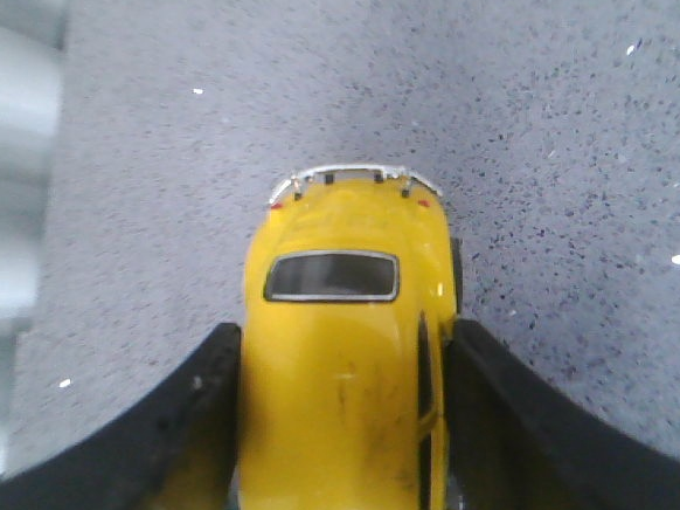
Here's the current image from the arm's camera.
- What depth would a depth sensor at the camera report for the point at <675, 173>? Give it in mm.
- 232 mm
- Camera distance of the point at <111, 446>? Give it in mm.
- 70 mm
- Compute the depth of the point at <126, 417> in camera coordinates. Give it in mm.
- 79 mm
- What's the distance between the point at <111, 446> and the point at <60, 59>? Give it in mm.
- 378 mm
- If I drew a straight line from the point at <192, 399> to the point at <675, 173>, how long would it be? Give it in mm.
- 223 mm
- What is the distance between the point at <429, 11> and the point at <126, 417>, measured point to point? Give it in mm.
- 252 mm
- Please report how much more distance separates the camera from the point at <429, 11> than from the point at <263, 366>. Give it in mm.
- 170 mm
